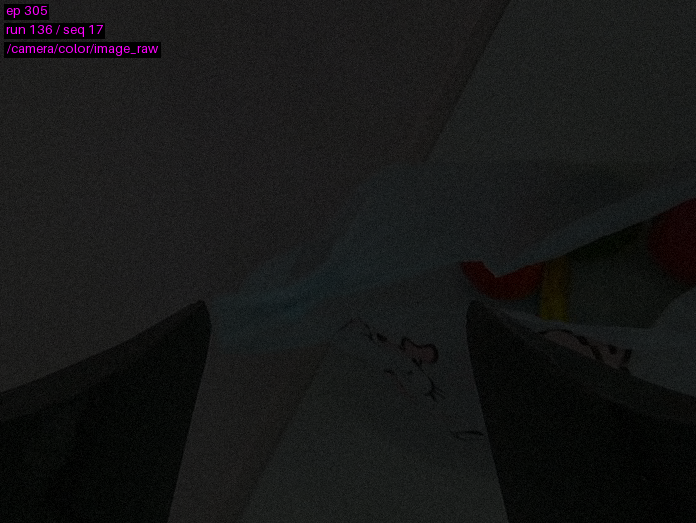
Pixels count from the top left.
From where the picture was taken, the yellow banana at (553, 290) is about 38 centimeters away.
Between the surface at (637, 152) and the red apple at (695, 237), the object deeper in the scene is the surface at (637, 152).
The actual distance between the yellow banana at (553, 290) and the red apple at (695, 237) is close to 10 centimeters.
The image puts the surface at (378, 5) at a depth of 43 centimeters.
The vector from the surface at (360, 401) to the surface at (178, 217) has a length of 24 centimeters.
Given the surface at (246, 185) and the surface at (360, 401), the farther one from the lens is the surface at (360, 401).
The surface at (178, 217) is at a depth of 34 centimeters.
